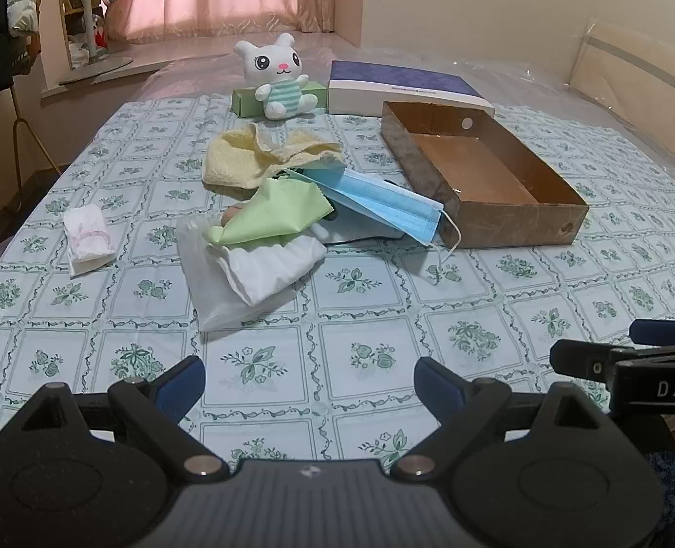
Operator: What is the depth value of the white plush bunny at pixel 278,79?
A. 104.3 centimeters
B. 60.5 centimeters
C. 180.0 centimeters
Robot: B
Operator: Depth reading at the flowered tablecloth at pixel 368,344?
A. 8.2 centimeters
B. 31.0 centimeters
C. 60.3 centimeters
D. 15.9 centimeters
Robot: B
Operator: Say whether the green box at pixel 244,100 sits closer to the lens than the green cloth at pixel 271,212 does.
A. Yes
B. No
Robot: B
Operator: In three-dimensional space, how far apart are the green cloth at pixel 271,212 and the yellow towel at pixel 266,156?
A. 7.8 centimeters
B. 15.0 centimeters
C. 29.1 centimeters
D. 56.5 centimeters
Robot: B
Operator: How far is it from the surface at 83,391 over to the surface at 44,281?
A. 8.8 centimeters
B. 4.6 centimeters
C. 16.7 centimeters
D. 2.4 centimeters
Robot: C
